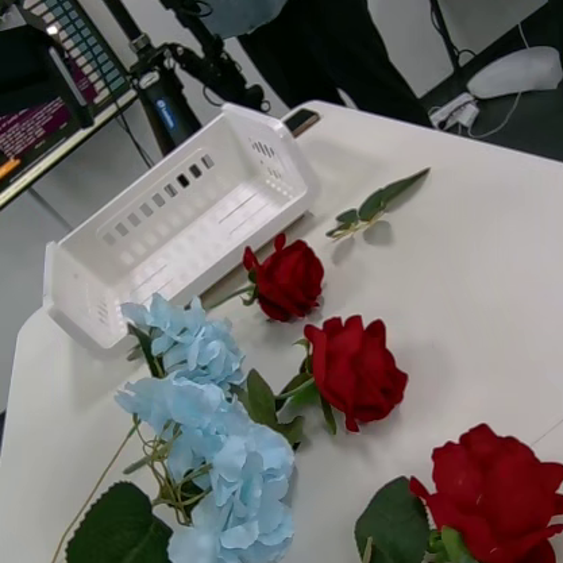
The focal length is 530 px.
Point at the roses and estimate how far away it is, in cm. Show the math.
Position in the image: (498, 497)
Edges: (432, 465), (557, 535)
Apparent span = sqrt((557 - 432)**2 + (535 - 465)**2) = 143 px
True span ~ 7.1 cm
Distance = focal length * true span / apparent span = 530 * 7.1 / 143 = 26.3 cm
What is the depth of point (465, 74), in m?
2.454
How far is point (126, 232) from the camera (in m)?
0.846
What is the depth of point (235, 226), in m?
0.793
